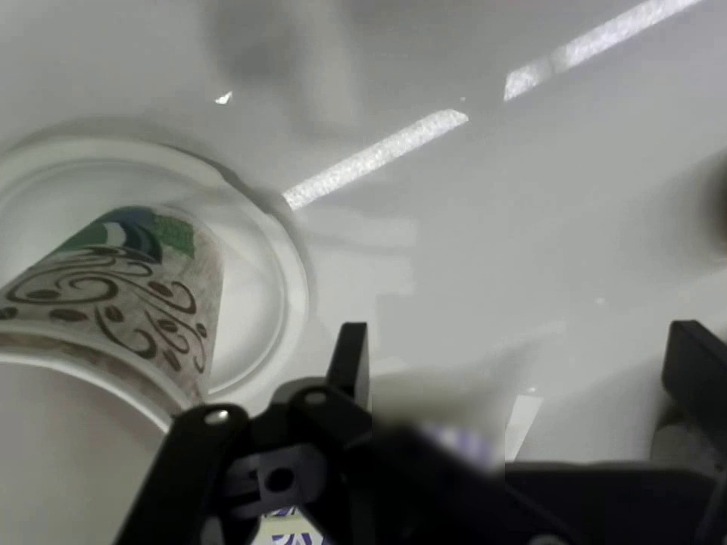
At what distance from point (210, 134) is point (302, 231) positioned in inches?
2.28

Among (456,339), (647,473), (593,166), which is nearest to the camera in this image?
(647,473)

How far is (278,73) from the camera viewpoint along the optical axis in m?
0.23

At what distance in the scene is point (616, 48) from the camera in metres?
0.23

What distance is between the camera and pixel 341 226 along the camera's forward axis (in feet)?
0.87

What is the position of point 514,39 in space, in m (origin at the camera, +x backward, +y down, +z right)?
(-0.225, -0.096, 0.062)

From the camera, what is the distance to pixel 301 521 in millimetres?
347

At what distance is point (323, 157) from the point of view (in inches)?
9.78

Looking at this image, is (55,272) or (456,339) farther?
(456,339)

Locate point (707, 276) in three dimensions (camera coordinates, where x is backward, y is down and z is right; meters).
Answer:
(-0.287, 0.002, 0.188)

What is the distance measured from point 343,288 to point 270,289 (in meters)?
0.04

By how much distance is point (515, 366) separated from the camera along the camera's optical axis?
0.31 m

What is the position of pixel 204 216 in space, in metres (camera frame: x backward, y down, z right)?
(-0.258, -0.025, -0.071)

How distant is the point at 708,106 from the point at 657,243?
2.77 inches

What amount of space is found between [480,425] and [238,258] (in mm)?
178

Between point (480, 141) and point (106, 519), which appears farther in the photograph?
point (480, 141)

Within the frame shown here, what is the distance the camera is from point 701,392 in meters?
0.13

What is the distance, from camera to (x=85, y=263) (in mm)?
197

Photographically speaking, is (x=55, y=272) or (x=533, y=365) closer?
(x=55, y=272)

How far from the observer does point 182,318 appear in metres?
0.20

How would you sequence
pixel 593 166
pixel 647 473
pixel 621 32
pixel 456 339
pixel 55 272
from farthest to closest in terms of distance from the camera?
pixel 456 339 → pixel 593 166 → pixel 621 32 → pixel 55 272 → pixel 647 473

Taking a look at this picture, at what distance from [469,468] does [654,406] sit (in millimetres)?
305

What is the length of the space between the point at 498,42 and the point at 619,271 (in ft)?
0.45
